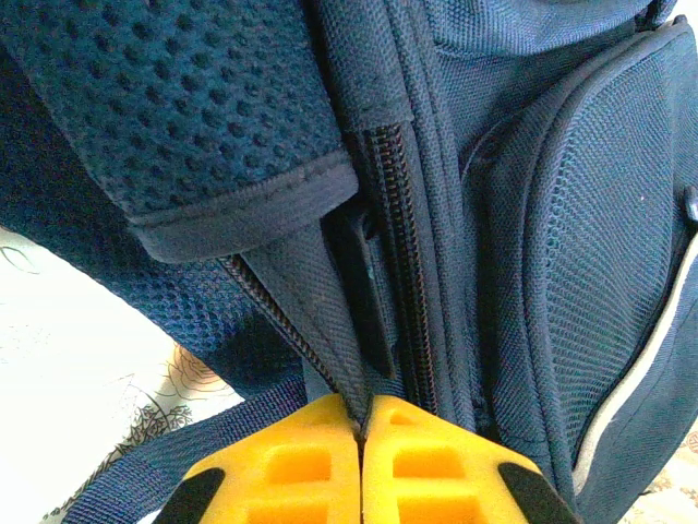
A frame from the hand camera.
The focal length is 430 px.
If you stretched a string from the zip at 399,273 straight to the spot at 72,432, how long would it be, in centimeters? 11.5 cm.
Can you tell how far the zip at 399,273 is from the camera, in centimeters? 8.6 cm.
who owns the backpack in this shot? Can't tell who owns it from the photo.
Measure the spot at 118,120 to the spot at 383,465, straight line. [centimeters] 6.3 cm.
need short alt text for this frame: Close-up of a navy blue backpack with yellow gripper fingers at its strap.
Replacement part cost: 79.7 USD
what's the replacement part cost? The replacement part costs 79.7 USD.
Out of the spot at 21,163 and the spot at 118,120, which is closer in? The spot at 118,120.
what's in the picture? A close-up of a dark blue backpack with mesh padding and zips, with two yellow gripper fingers at the bottom edge, over a light patterned surface.
